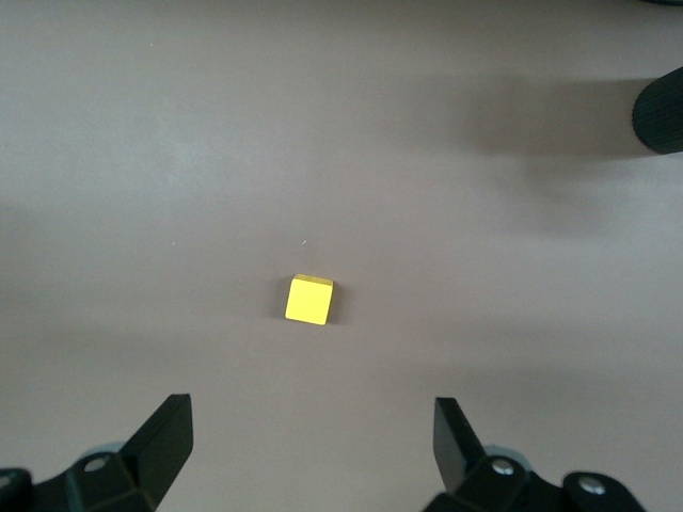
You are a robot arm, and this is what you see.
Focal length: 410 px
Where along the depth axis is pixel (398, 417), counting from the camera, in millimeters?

562 millimeters

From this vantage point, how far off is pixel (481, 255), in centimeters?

53.9 centimeters

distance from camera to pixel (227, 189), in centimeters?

53.7 centimeters

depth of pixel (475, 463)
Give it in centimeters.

11.1 centimeters

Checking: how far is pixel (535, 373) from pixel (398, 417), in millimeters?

193 millimeters

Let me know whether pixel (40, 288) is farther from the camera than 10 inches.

yes

